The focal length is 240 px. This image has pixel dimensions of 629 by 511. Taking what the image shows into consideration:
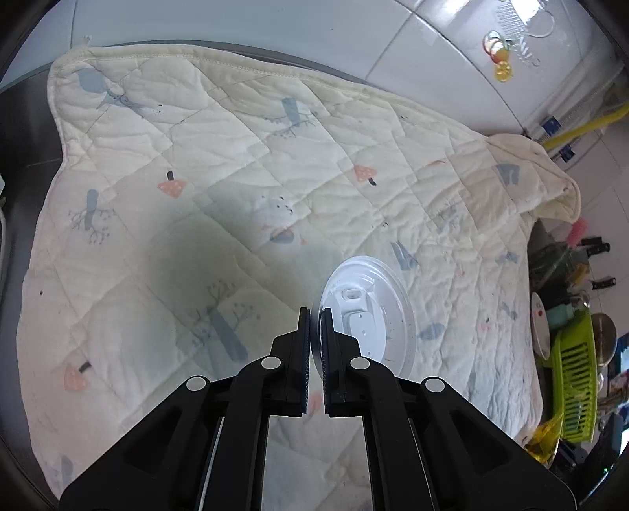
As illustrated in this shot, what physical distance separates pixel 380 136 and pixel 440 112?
0.118 meters

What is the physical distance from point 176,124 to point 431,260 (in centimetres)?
33.2

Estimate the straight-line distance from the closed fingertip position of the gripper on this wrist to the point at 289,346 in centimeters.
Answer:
4.4

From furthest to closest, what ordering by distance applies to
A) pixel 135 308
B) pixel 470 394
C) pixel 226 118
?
pixel 470 394 → pixel 226 118 → pixel 135 308

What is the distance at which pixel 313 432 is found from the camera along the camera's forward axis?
0.480 ft

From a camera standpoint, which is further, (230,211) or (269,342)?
(230,211)

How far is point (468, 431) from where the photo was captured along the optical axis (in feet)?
0.138

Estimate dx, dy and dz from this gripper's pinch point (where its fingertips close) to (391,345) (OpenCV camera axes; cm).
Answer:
(4.7, 2.2, 0.8)

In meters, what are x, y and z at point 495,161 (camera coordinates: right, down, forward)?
(0.287, -0.148, 0.290)

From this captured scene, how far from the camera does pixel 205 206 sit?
0.632 feet

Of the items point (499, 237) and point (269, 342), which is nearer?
point (269, 342)

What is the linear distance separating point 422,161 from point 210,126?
0.263 m

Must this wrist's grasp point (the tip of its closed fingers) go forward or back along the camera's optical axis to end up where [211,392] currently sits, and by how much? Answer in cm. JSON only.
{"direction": "back", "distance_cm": 7.1}

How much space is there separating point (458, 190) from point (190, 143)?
0.352 meters

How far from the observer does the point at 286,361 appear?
79 millimetres

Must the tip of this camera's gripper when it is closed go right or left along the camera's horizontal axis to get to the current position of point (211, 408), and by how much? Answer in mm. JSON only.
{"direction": "left", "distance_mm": 31}

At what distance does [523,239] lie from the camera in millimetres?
379

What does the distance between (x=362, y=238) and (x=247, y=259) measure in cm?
12.5

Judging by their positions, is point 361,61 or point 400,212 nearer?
point 361,61

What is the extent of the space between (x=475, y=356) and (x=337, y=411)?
11.91 inches

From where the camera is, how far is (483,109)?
0.844ft

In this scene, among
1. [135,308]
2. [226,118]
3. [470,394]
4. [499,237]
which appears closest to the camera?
[135,308]

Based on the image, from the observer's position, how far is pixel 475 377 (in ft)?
0.792

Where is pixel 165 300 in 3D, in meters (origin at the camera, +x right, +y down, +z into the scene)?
(-0.108, 0.033, 0.146)

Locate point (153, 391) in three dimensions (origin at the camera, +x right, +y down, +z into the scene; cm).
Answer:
(-10.8, 9.1, 11.4)

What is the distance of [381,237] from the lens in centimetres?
26.9

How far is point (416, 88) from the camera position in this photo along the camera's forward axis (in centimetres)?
22.9
